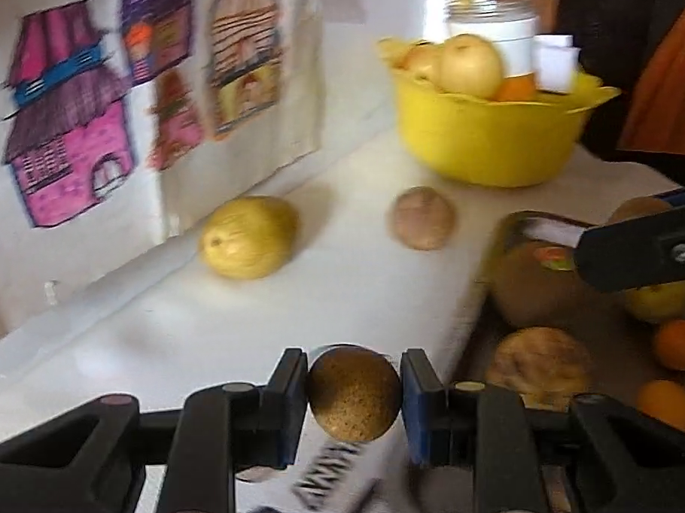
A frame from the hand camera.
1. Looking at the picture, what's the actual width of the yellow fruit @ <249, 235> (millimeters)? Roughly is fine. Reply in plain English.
A grasp on the yellow fruit @ <249, 235> requires a jaw opening of about 60mm.
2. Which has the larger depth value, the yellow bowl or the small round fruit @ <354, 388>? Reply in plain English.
Of the yellow bowl and the small round fruit @ <354, 388>, the more distant from the viewpoint is the yellow bowl.
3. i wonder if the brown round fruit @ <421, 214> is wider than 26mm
yes
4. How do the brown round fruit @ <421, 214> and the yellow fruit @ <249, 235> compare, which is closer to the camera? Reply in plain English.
Out of the brown round fruit @ <421, 214> and the yellow fruit @ <249, 235>, closest to the camera is the yellow fruit.
